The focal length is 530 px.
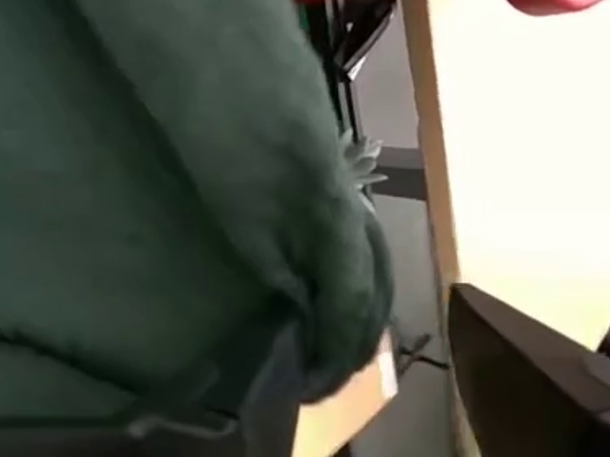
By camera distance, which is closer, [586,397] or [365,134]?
[586,397]

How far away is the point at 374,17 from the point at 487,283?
0.329m

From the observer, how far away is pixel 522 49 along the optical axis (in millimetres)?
568

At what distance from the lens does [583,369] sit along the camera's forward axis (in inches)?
2.66

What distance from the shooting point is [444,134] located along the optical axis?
0.487m

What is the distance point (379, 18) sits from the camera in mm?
390

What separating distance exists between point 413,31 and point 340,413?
1.087ft

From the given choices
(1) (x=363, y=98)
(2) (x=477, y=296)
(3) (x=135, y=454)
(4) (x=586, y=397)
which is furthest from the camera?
(1) (x=363, y=98)

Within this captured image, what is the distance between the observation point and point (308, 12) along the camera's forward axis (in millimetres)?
365

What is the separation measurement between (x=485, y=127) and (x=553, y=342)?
1.633 feet

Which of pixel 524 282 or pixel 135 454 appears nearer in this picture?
pixel 135 454

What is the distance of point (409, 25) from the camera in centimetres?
44.8

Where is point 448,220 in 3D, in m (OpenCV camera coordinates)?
(0.142, -0.008, 0.517)

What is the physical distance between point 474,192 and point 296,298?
1.575 feet

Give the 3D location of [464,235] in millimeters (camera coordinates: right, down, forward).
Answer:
(164, 7, 535)

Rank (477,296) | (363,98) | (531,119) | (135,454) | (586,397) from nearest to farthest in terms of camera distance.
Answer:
(135,454) → (586,397) → (477,296) → (363,98) → (531,119)

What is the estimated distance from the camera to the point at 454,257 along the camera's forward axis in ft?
1.743

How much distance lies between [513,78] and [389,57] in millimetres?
208

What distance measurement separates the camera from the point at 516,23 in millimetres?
553

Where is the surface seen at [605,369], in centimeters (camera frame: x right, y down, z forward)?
(4.0, 1.9, 6.8)

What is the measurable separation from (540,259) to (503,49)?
281 mm

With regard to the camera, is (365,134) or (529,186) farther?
(529,186)

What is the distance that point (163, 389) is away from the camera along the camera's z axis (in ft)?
0.218
